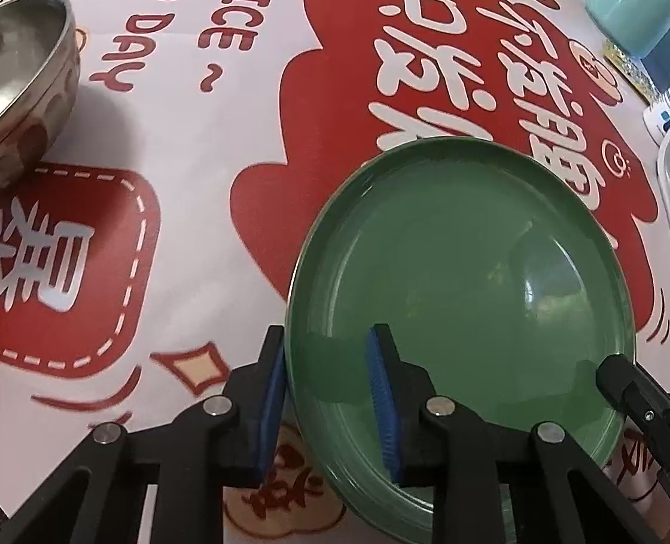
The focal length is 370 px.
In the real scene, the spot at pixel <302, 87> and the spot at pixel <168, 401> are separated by 0.156 m, point to point.
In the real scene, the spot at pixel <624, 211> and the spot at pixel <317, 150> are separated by 0.217 m, point to point.
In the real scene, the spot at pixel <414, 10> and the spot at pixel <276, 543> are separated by 0.316 m, point to point.
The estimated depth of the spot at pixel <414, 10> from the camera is 0.210 m.
